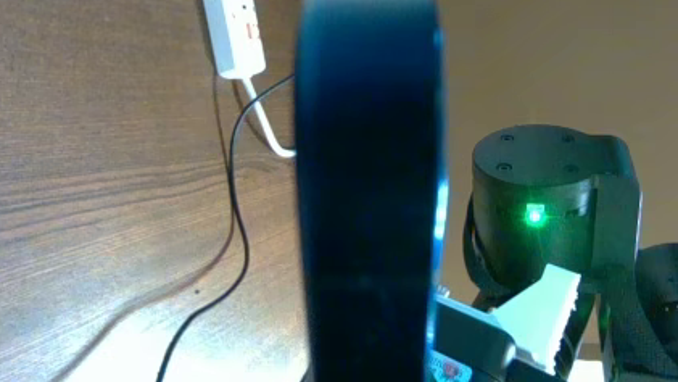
<question>What's the depth of pixel (13,157) in this frame?
(a) 3.1 in
(b) 1.5 in
(c) 13.8 in
(d) 6.5 in</question>
<answer>(c) 13.8 in</answer>
<question>What's the depth of pixel (243,332) in this frame?
(a) 14.9 in
(b) 29.9 in
(c) 21.1 in
(d) 10.5 in</question>
<answer>(c) 21.1 in</answer>
<question>What's the depth of pixel (103,115) in this frame?
(a) 8.1 in
(b) 16.3 in</question>
<answer>(b) 16.3 in</answer>
<question>What's the depth of pixel (213,282) in this frame?
(a) 5.8 in
(b) 36.7 in
(c) 19.9 in
(d) 10.8 in</question>
<answer>(c) 19.9 in</answer>
<question>What's the depth of pixel (37,282) in this frame?
(a) 21.0 in
(b) 31.5 in
(c) 14.0 in</question>
<answer>(c) 14.0 in</answer>
<question>What's the depth of pixel (553,242) in this frame?
(a) 17.5 in
(b) 5.9 in
(c) 12.2 in
(d) 8.4 in</question>
<answer>(d) 8.4 in</answer>
<question>distance from camera to pixel (669,91)?
(a) 16.7 in
(b) 9.7 in
(c) 28.9 in</question>
<answer>(c) 28.9 in</answer>
<question>Estimate the true distance between pixel (213,282) and pixel (669,91).
(a) 13.1 in
(b) 27.0 in</question>
<answer>(b) 27.0 in</answer>
